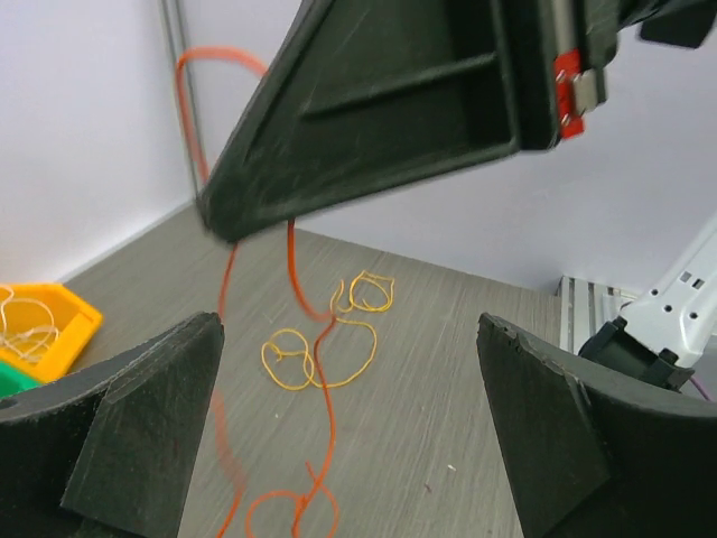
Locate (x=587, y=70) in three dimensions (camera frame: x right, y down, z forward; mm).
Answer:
(53, -47, 102)

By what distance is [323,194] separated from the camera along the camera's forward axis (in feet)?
0.360

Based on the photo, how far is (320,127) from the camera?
10.6cm

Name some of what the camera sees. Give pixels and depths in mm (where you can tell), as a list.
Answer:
- table (471, 382): 538 mm
- yellow cable (294, 361)

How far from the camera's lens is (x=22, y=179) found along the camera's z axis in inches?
23.45

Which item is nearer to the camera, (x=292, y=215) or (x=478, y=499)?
(x=292, y=215)

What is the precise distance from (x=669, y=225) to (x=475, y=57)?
2.216 ft

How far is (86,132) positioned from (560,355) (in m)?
0.764

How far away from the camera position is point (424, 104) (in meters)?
0.114

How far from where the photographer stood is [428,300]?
664 mm

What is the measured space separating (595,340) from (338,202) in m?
0.380

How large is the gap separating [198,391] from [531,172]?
64.3 centimetres

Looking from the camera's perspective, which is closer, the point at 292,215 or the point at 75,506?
the point at 75,506

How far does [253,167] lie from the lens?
0.336 feet

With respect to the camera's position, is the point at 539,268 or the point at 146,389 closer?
the point at 146,389

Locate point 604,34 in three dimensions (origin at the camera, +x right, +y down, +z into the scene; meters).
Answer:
(0.057, -0.055, 0.101)

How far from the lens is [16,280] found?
621mm

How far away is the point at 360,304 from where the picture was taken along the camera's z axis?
2.127 ft
